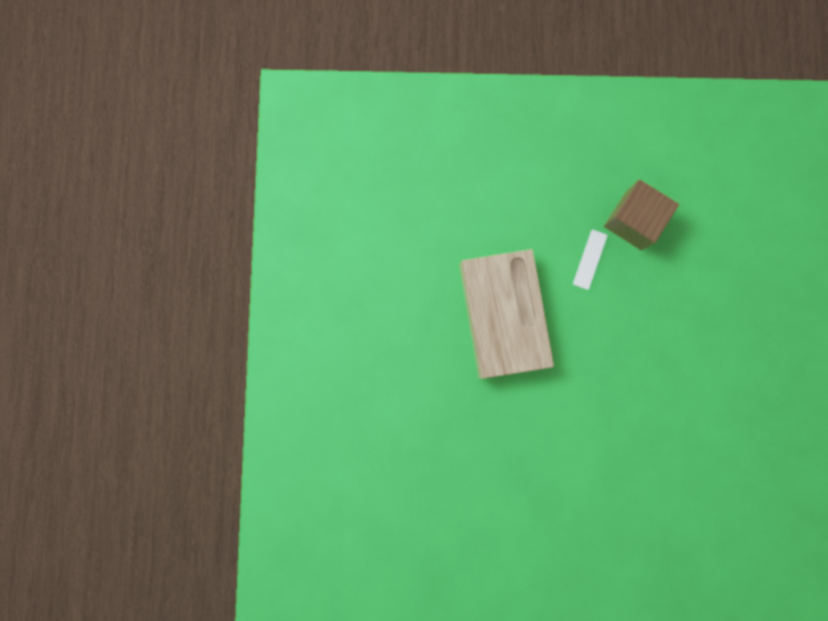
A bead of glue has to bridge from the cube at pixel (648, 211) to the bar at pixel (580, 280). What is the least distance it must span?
~0.6 cm
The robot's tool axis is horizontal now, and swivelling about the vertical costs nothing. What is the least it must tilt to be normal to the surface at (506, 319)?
~90 degrees
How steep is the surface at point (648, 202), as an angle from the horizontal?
~0 degrees
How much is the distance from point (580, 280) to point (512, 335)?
~10.7 cm
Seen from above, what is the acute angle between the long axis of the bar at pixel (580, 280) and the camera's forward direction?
~16 degrees
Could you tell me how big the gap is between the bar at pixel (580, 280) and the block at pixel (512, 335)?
~4.4 cm
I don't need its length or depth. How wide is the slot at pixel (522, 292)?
~1.7 cm
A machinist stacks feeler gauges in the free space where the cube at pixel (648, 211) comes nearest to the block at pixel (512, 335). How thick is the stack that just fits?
~9.1 cm
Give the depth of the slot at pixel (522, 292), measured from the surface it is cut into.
~0.8 cm
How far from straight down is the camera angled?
~6 degrees
